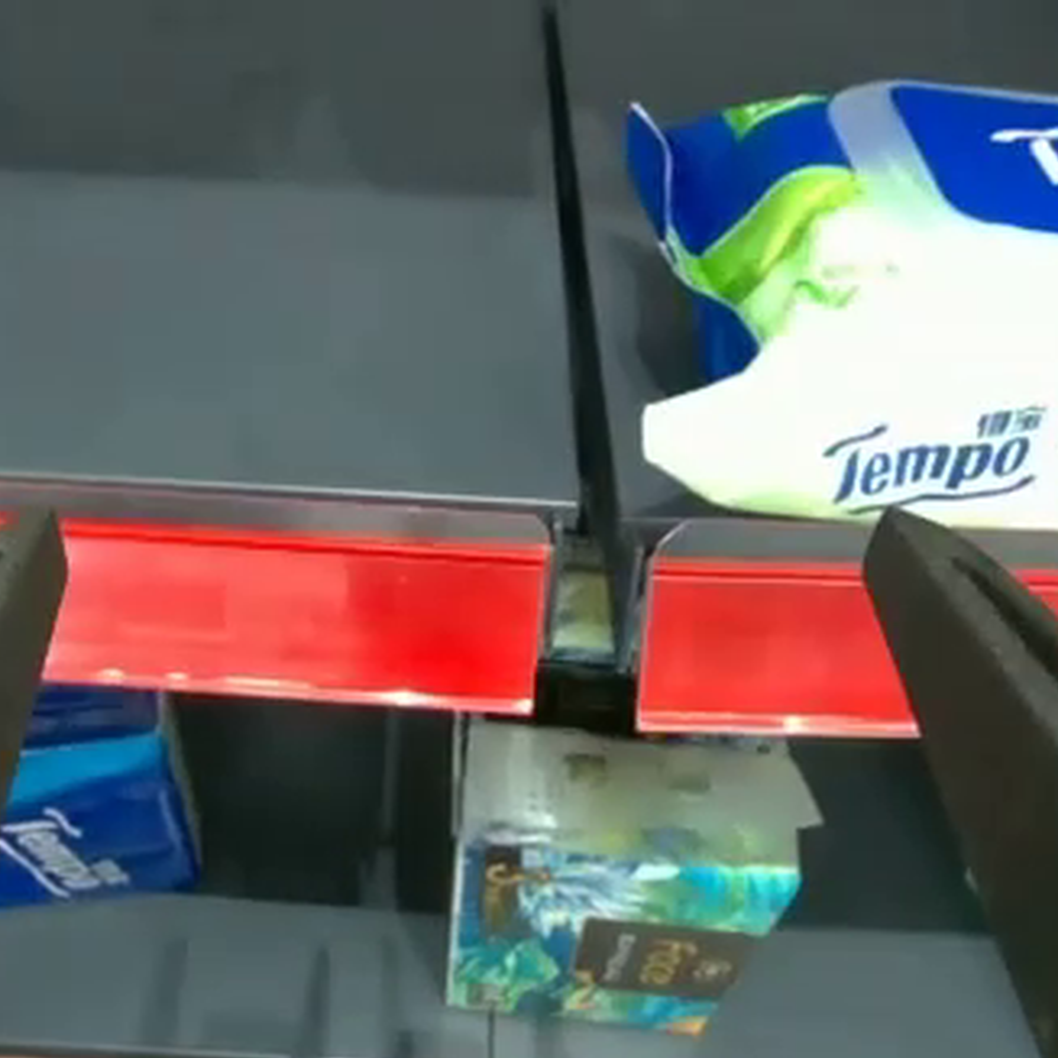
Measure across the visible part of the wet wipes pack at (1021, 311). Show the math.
Actual span ≈ 9.8 cm
Edge pixels: (1014, 529), (1028, 95)
Apparent span = √((1028 − 1014)² + (529 − 95)²) = 434 px
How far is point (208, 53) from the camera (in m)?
0.409
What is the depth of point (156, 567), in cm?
24.1
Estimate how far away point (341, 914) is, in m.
0.637
